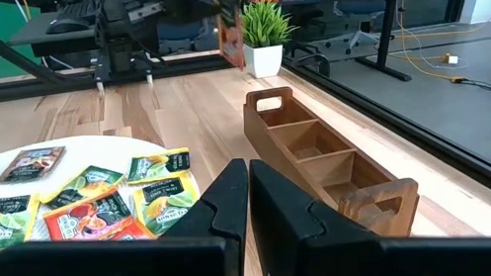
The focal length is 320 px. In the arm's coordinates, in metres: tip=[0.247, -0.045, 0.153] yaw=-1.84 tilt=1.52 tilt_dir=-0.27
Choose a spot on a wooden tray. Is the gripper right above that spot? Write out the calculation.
Wooden tray: at (297, 143)
Where the gripper would land: below the image
Gap right in the image ≈ 0.077 m
Gap up in the image ≈ 0.266 m
Image right, in the arm's axes = (cos(yaw), sin(yaw)) = (cos(-1.84), sin(-1.84)) = (-0.266, -0.964)
Image up, in the arm's axes = (-sin(yaw), cos(yaw)) = (0.964, -0.266)
Move = gap right * image right + gap up * image up = 0.077 * (-0.266, -0.964) + 0.266 * (0.964, -0.266) = (0.236, -0.145) m
New position = tip + move = (0.247, -0.045) + (0.236, -0.145) = (0.483, -0.190) m
Distance to move = sqrt(0.236^2 + (-0.145)^2) = 0.277 m
Lined up (within 0.02 m)? 0.277 >= 0.02, so no
